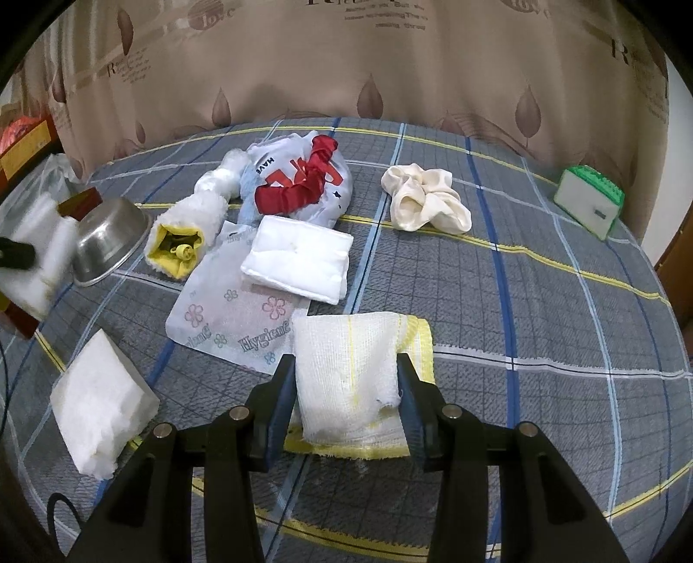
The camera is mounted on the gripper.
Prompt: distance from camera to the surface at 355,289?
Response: ~0.174 m.

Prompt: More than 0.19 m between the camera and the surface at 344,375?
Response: No.

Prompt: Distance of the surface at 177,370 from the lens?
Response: ~0.133 m.

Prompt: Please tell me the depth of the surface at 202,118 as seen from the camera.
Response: ~0.406 m.

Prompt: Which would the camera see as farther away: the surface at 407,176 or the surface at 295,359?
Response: The surface at 407,176.

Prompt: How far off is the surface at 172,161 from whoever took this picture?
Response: ~0.356 m.

